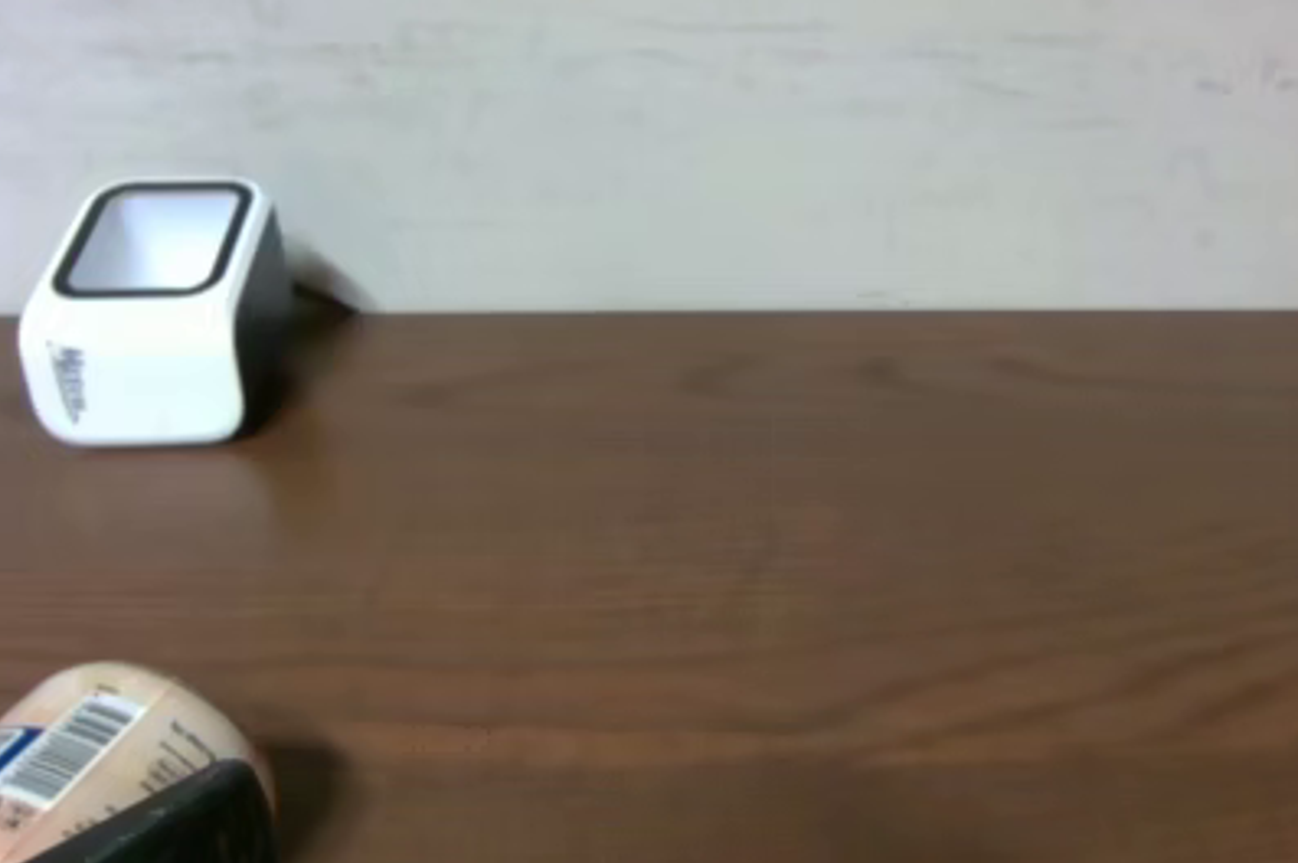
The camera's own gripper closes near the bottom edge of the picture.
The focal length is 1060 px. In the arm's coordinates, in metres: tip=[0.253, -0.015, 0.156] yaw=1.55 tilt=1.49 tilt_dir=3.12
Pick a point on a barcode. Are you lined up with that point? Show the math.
Barcode: pixel (89, 730)
Where the gripper would land if lowered straight down: below the image
Offset right in the image ≈ -0.157 m
Offset up in the image ≈ 0.109 m
Image right, in the arm's axes = (cos(yaw), sin(yaw)) = (cos(1.55), sin(1.55)) = (0.021, 1.000)
Image up, in the arm's axes = (-sin(yaw), cos(yaw)) = (-1.000, 0.021)
Move = offset right × image right + offset up × image up = -0.157 × (0.021, 1.000) + 0.109 × (-1.000, 0.021) = (-0.112, -0.155) m
Target = tip + move = (0.253, -0.015) + (-0.112, -0.155) = (0.141, -0.170) m
Distance to move = √((-0.112)² + (-0.155)²) = 0.191 m
Lined up (within 0.02 m)? 0.191 ≥ 0.02, so no
